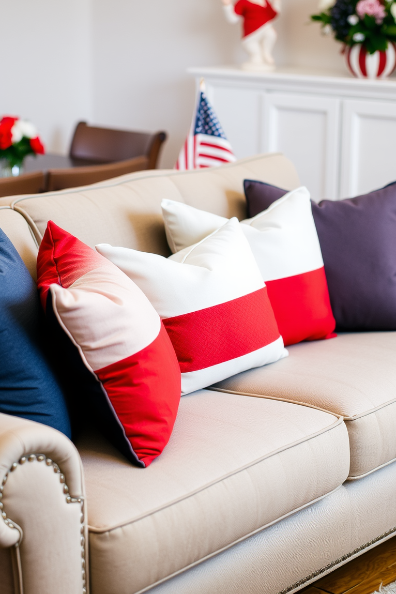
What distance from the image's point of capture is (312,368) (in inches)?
77.7

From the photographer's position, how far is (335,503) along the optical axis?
174 centimetres

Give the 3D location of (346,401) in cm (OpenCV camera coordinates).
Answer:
(32, 22, 179)

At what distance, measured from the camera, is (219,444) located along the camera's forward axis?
1558mm

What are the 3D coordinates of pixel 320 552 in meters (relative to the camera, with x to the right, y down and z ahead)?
(0.25, 0.52, 1.71)

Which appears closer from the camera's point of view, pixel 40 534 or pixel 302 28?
pixel 40 534

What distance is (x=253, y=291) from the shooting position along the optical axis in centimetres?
191

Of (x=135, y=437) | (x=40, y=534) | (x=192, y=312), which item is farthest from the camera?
(x=192, y=312)

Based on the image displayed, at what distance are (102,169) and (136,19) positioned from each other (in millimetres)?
2273

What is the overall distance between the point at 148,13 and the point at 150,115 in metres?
0.57

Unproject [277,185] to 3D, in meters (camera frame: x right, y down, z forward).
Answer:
(0.24, -0.34, 2.54)

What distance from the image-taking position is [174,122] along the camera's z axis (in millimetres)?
4766

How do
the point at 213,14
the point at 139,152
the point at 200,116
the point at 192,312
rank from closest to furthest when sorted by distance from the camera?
the point at 192,312 < the point at 200,116 < the point at 139,152 < the point at 213,14

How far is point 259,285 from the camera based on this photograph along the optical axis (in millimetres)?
1942

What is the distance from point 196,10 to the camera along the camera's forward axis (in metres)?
4.53

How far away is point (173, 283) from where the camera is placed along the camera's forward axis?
5.77ft

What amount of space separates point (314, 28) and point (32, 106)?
171 cm

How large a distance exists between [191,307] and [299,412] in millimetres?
315

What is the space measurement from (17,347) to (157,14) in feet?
12.1

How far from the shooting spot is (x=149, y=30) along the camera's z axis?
15.6 feet

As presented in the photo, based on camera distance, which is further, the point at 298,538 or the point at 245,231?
the point at 245,231

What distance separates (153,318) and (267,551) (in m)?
0.49

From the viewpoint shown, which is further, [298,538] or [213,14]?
[213,14]
